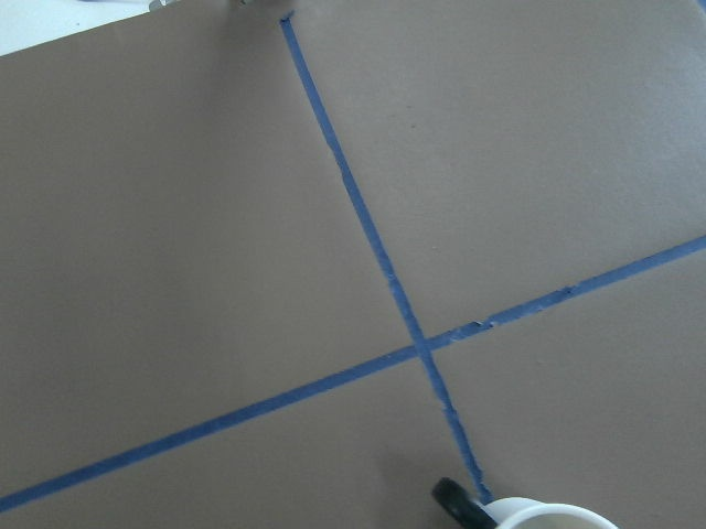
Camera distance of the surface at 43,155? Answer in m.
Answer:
0.464 m
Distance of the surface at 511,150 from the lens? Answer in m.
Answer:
0.454 m
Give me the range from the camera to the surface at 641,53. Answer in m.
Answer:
0.484 m
